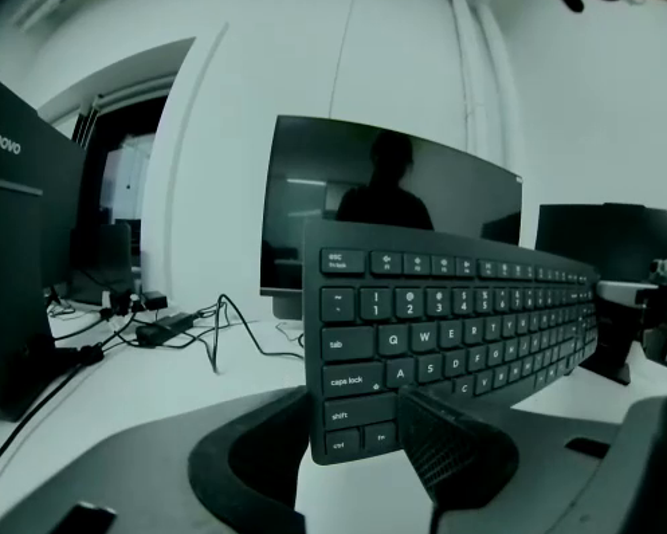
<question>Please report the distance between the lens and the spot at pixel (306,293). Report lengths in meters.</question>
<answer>About 0.094 meters.</answer>
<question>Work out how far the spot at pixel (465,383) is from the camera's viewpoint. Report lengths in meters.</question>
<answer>The camera is 0.086 meters from the spot at pixel (465,383).</answer>
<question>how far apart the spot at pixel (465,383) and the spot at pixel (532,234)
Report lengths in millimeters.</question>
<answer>Around 911 millimeters, point to point.</answer>
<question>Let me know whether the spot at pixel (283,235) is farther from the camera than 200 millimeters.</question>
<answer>Yes.</answer>
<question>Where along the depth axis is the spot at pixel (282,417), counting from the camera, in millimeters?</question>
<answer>60 millimeters.</answer>
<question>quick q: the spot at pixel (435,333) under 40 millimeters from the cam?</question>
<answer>No.</answer>
